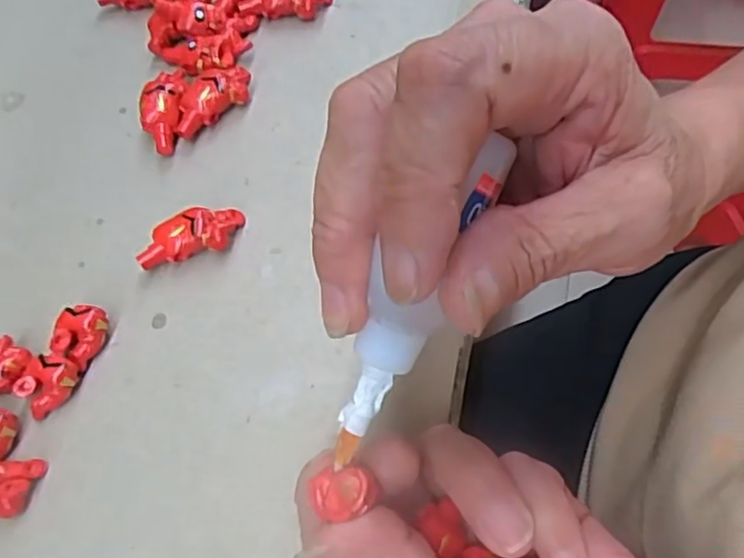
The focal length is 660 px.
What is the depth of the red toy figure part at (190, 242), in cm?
26.2
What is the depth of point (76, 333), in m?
0.238
